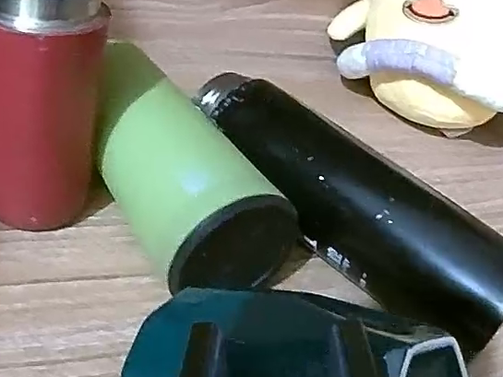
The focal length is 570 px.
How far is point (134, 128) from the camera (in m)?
0.262
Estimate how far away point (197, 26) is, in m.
0.472
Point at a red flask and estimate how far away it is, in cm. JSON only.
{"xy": [41, 18], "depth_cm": 20.5}
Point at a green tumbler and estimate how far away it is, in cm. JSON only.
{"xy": [205, 214], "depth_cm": 22.1}
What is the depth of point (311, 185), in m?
0.280
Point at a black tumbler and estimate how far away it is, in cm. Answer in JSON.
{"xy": [400, 239], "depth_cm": 25.9}
